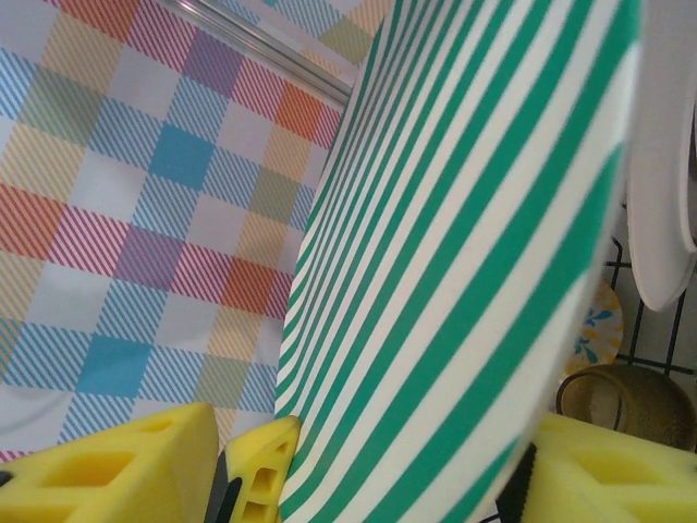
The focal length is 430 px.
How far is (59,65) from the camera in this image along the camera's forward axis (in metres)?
0.606

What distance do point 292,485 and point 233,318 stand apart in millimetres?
607

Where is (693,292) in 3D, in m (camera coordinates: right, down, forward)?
(0.271, 0.023, 0.328)

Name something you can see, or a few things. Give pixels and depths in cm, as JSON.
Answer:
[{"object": "brown cup", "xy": [626, 398], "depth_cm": 27.2}, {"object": "patterned bowl", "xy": [597, 327], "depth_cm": 34.6}]

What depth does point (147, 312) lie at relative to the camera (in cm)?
67.8

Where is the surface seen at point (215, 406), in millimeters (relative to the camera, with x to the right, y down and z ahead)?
(-224, 251, 743)

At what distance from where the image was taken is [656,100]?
193 mm

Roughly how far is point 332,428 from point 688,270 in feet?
0.848

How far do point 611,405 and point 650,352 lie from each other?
0.313 ft

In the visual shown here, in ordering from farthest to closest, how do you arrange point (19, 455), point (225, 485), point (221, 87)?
1. point (221, 87)
2. point (19, 455)
3. point (225, 485)

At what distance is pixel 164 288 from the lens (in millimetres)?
693

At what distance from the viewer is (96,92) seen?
633 millimetres

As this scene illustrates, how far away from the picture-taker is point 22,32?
0.583 meters

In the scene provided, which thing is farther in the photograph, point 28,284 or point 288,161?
point 288,161

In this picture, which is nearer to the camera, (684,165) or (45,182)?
(684,165)

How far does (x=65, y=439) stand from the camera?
61.9cm

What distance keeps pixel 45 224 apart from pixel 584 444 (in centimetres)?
70.8

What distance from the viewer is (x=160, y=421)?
0.081 metres
